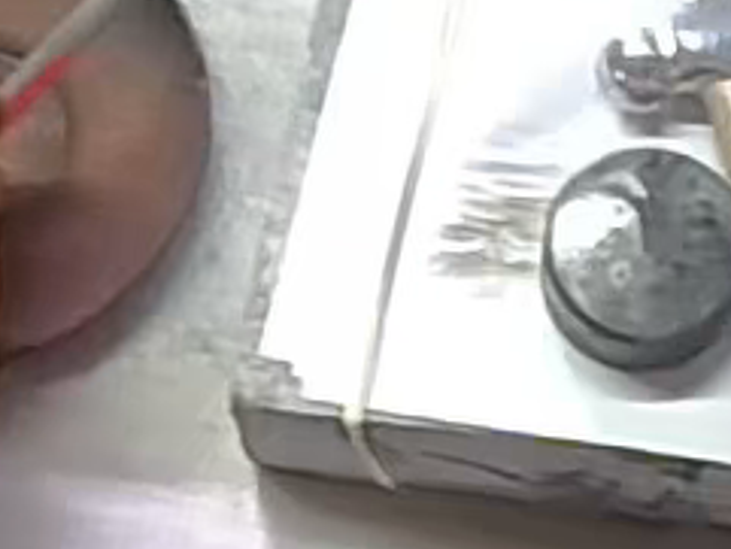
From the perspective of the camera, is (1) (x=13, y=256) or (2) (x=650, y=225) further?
(1) (x=13, y=256)

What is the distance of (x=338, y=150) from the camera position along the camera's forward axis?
340mm

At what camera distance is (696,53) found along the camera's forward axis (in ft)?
1.07

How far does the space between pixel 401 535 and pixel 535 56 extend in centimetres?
10.8

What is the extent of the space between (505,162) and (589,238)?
0.108 ft

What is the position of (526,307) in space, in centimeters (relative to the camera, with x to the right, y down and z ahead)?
(3.1, 0.6, 32.8)

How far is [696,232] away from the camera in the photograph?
309mm

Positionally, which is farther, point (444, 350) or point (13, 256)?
point (13, 256)

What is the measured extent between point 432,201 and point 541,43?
0.04 meters

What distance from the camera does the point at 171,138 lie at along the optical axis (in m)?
0.40

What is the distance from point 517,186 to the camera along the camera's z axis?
0.34 meters

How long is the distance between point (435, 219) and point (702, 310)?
58 mm

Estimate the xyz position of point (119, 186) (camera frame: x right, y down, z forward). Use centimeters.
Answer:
(-5.6, -2.0, 39.7)

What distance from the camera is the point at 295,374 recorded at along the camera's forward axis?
0.33 meters

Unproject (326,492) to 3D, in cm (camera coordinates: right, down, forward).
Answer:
(-0.8, 4.8, 38.0)

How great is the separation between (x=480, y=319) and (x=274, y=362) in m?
0.04

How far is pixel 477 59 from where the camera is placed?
1.127 ft

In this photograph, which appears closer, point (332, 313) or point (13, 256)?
point (332, 313)

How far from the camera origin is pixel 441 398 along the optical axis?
324 millimetres

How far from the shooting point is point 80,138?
401 mm
